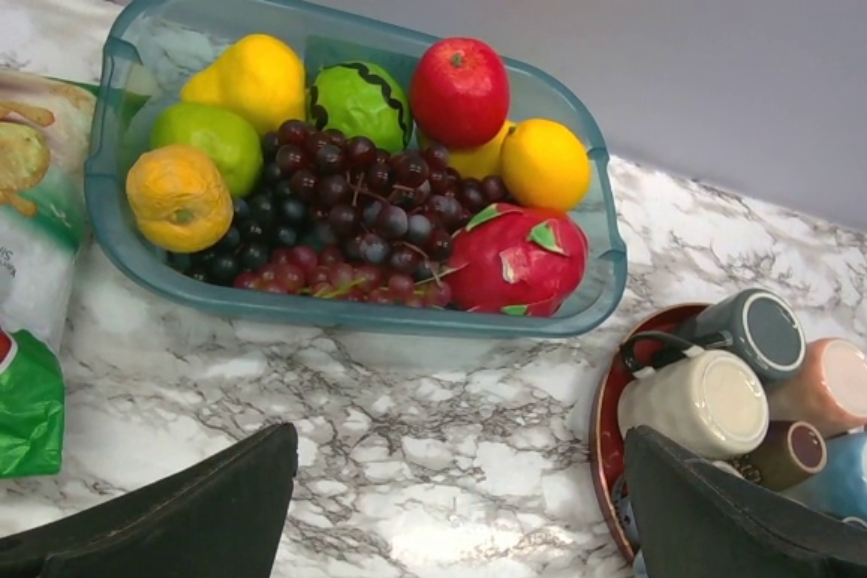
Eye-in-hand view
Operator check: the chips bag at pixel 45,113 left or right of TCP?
Left for the chips bag.
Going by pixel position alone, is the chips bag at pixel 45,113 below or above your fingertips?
The chips bag at pixel 45,113 appears above the fingertips in the frame.
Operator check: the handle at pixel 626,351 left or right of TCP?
Right for the handle at pixel 626,351.
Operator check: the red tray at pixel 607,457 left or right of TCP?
Right for the red tray.
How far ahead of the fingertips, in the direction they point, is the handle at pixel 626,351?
25.5 cm.
